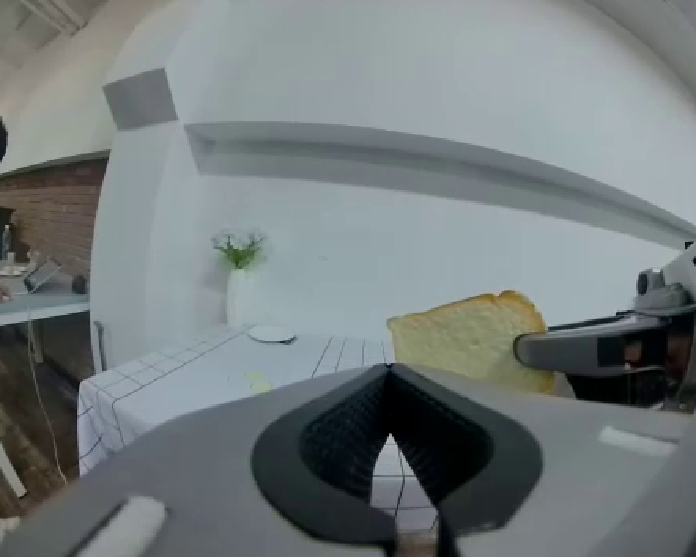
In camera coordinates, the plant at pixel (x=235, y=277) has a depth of 81.8 centimeters.
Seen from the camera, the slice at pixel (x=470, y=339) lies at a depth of 17.4 centimeters.
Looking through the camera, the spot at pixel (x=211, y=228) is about 90.3 centimeters away.
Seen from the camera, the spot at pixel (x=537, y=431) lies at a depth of 4.5 centimeters.
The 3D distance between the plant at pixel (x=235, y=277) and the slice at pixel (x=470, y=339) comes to 81.1 centimeters.
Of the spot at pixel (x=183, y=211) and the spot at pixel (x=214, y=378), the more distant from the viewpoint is the spot at pixel (x=183, y=211).
